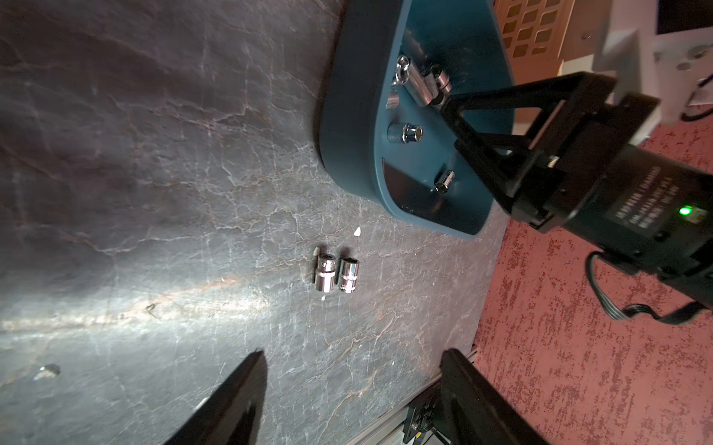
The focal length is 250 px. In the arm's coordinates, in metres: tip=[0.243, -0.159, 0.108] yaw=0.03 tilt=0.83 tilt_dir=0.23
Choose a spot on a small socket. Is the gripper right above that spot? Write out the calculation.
Small socket: pixel (350, 264)
Where the gripper would land: (241, 271)
Gap right in the image: about 0.084 m
Gap up in the image: about -0.024 m (as if seen from straight overhead; perspective puts the point's pixel above the landing spot)
Image right, in the arm's axes = (cos(yaw), sin(yaw)) = (cos(0.03), sin(0.03)) = (1.000, 0.030)
Image up, in the arm's axes = (-sin(yaw), cos(yaw)) = (-0.030, 1.000)
Move = gap right * image right + gap up * image up = 0.084 * (1.000, 0.030) + (-0.024) * (-0.030, 1.000) = (0.085, -0.021) m
Target = tip + move = (0.243, -0.159) + (0.085, -0.021) = (0.328, -0.180) m
Length of the move = sqrt(0.085^2 + (-0.021)^2) = 0.088 m
Lined up (within 0.02 m)? 0.088 >= 0.02, so no
